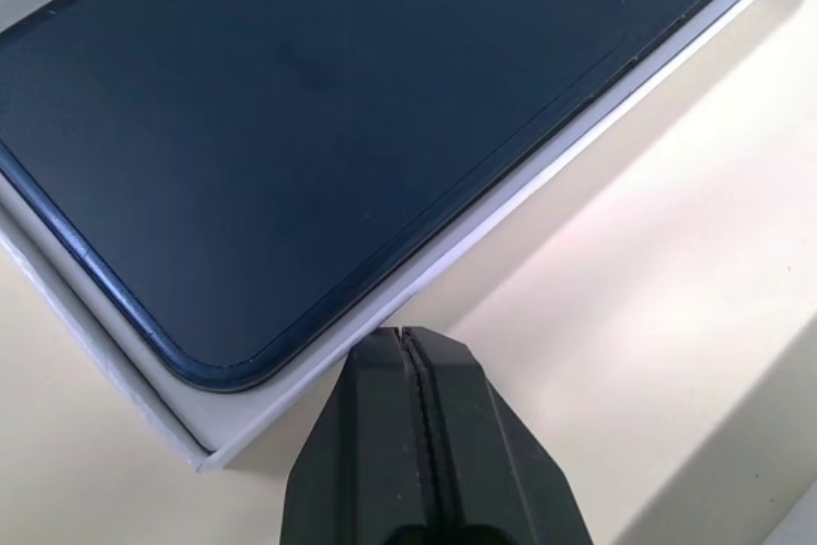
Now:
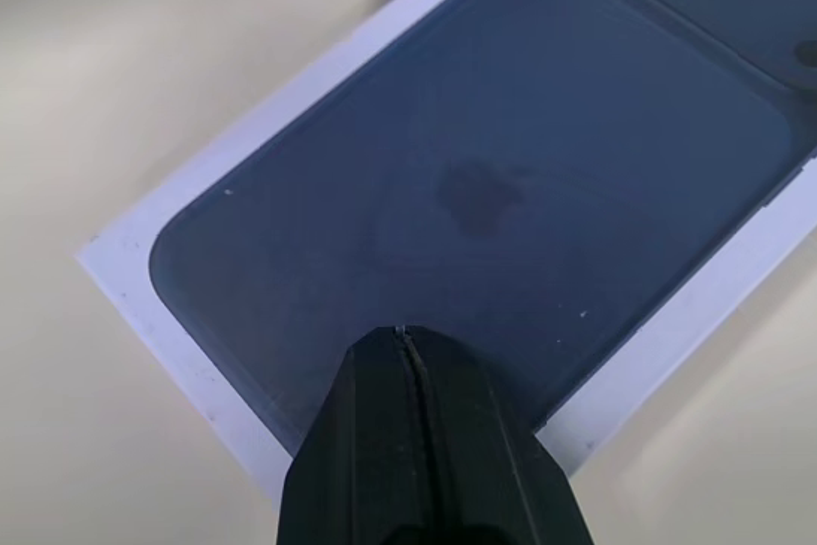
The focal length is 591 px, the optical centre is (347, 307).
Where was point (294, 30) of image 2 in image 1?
out of view
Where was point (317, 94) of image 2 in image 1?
out of view
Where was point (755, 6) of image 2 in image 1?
out of view
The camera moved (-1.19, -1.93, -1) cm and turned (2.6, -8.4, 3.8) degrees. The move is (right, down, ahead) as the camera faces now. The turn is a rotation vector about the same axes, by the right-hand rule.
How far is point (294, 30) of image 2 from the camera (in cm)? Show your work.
Same point in image 1: out of view, so can't triangulate
Estimated depth ≈ 15.1 cm
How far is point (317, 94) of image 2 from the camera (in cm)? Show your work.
Same point in image 1: out of view, so can't triangulate
Estimated depth ≈ 11.5 cm
